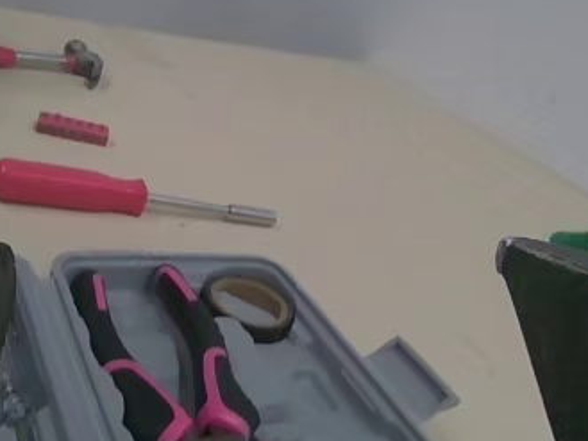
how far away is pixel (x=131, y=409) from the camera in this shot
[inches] Approximately 9.5 inches
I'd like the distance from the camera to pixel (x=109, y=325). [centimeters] Approximately 27.7 centimeters
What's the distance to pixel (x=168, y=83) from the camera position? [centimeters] Approximately 62.4 centimeters
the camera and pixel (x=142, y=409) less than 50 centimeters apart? Yes
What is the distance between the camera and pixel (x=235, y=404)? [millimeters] Approximately 258 millimeters
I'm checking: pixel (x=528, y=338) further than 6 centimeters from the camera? Yes
